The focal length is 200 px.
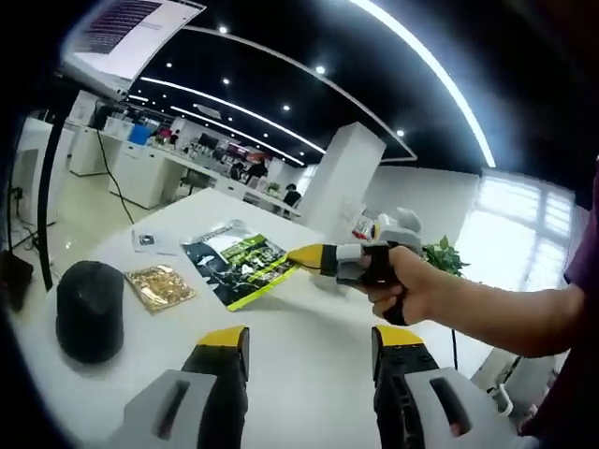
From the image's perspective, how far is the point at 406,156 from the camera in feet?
10.15

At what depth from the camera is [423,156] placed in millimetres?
2754

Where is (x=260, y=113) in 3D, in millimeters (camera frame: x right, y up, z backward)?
(-1131, 2936, -3961)

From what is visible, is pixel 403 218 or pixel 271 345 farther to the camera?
pixel 403 218

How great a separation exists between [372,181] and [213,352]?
13.910 feet

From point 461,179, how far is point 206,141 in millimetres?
5529

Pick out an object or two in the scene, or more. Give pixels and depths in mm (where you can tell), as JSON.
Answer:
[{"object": "small card", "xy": [148, 240], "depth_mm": 199}, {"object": "plant", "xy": [445, 257], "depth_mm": 986}, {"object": "black cylinder", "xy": [89, 310]}, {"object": "gold packet", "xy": [161, 285], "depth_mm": 148}]

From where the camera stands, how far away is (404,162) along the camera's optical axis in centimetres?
323.9

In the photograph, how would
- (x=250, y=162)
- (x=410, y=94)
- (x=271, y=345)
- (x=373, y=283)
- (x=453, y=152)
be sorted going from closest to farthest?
(x=271, y=345), (x=373, y=283), (x=410, y=94), (x=453, y=152), (x=250, y=162)

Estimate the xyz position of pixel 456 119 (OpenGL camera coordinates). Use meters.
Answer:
(1.802, 1.434, -1.574)

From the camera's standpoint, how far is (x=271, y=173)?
4.97 meters

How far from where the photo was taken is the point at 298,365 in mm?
148

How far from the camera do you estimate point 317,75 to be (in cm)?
201.4

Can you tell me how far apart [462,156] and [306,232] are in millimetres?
2764

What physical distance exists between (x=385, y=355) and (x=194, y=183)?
346.7cm

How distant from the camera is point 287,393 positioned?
0.11m

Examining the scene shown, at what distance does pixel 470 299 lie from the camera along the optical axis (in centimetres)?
17.4

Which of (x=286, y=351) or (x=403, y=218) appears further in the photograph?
(x=403, y=218)
